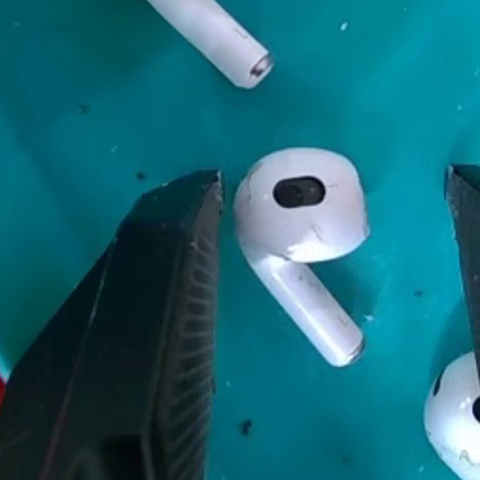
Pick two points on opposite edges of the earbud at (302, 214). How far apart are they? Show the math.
Actual size ~ 2.7 cm
Opposite edges: (302, 148), (302, 331)
Size in pixels = 331 - 148 = 183 px
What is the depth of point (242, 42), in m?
0.105
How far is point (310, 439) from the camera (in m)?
0.120
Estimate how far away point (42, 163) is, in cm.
10.5
